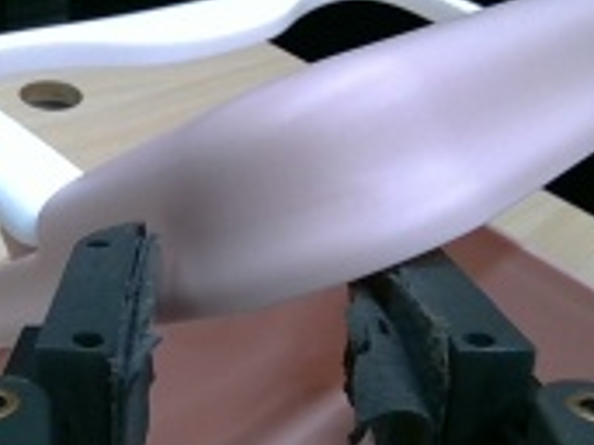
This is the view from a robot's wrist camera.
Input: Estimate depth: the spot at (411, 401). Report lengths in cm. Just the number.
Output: 8.0
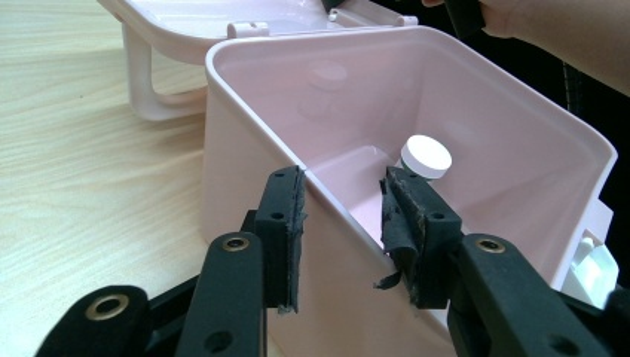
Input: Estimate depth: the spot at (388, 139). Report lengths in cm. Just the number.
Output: 32.5
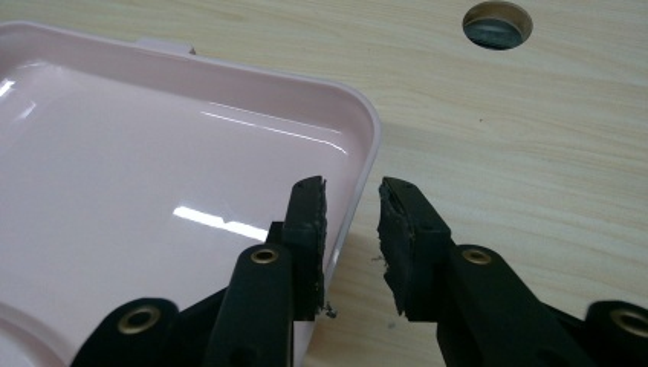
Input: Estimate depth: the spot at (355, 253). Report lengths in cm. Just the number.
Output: 20.5
